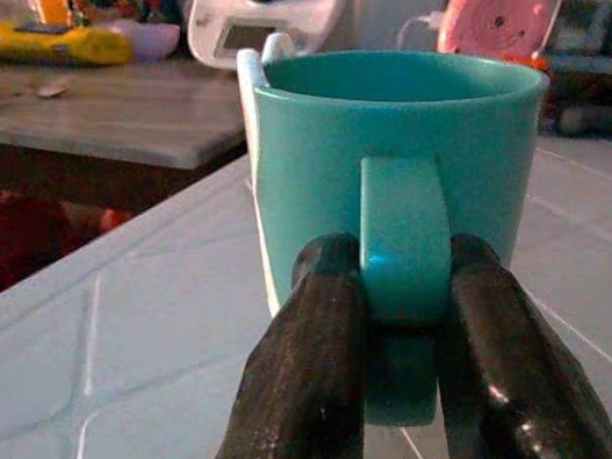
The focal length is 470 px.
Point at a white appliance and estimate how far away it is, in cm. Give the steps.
Location: (229, 23)
Edges: (192, 12), (350, 12)
Size in the image = 350 − 192 = 158 px
Actual size ≈ 29.4 cm
Distance from the camera = focal length × actual size ÷ size in the image = 470 × 29.4 ÷ 158 = 87.5 cm
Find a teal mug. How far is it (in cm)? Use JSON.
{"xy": [400, 151], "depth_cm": 9.8}
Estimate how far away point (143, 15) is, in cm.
106.7
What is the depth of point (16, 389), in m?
0.177
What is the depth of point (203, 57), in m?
0.827
